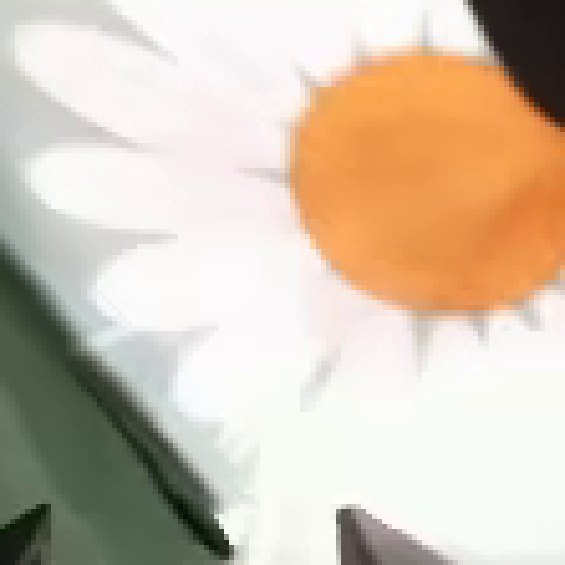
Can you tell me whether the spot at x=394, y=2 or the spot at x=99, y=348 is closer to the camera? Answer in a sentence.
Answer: The spot at x=394, y=2 is closer.
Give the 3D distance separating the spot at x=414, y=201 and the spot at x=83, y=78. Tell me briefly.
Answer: Straight line: 0.054 m.
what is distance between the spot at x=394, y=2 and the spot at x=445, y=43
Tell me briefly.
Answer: Close to 0.008 m.
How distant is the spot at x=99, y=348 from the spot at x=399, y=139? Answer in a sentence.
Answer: My estimate is 0.075 m.
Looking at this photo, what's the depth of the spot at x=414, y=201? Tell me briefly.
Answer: Around 0.171 m.
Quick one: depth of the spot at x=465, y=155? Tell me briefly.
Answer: 0.163 m, roughly.
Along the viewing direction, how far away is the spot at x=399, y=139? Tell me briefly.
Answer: 0.166 m from the camera.
